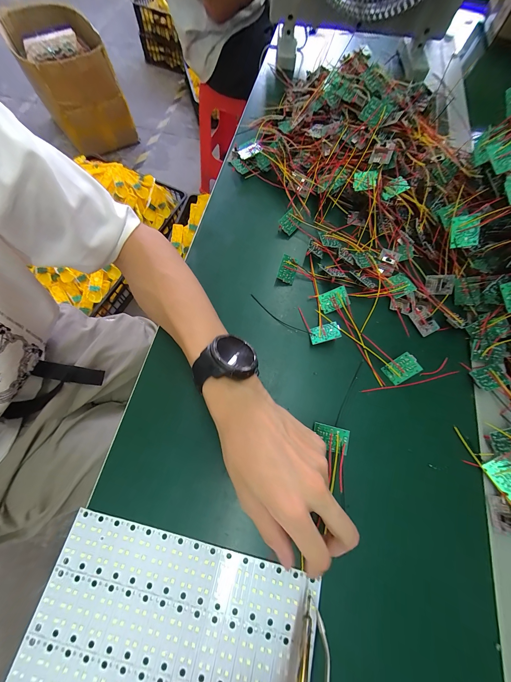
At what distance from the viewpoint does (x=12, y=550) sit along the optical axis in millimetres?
803

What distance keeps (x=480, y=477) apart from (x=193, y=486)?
30.8 centimetres

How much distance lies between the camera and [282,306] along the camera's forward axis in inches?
12.66

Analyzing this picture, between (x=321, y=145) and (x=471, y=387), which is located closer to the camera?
(x=471, y=387)

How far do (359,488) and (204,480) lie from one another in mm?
204

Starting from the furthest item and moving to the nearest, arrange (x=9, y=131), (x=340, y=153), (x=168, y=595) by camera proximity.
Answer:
1. (x=340, y=153)
2. (x=168, y=595)
3. (x=9, y=131)

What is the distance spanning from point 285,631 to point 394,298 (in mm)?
366

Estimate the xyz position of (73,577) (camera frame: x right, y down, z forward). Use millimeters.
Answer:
(-163, 212, 216)

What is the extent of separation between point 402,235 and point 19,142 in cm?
42.3

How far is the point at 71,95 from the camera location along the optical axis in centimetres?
128.9

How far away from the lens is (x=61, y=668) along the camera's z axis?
19.5 centimetres

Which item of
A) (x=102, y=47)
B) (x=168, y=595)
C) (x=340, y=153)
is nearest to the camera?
(x=168, y=595)

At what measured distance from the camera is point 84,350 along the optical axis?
400 mm

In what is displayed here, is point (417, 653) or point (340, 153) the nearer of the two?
point (417, 653)

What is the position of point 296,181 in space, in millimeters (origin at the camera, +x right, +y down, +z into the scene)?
(64, -247, 374)

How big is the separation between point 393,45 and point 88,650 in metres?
1.13

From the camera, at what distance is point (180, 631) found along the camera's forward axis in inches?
8.13

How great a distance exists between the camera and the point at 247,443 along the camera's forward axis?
196 mm

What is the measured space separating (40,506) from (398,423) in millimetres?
512

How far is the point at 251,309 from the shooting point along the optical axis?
32.4 cm

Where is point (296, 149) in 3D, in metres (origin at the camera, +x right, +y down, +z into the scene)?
(0.066, -0.307, 0.387)

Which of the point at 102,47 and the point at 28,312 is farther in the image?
the point at 102,47

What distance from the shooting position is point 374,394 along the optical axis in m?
0.30
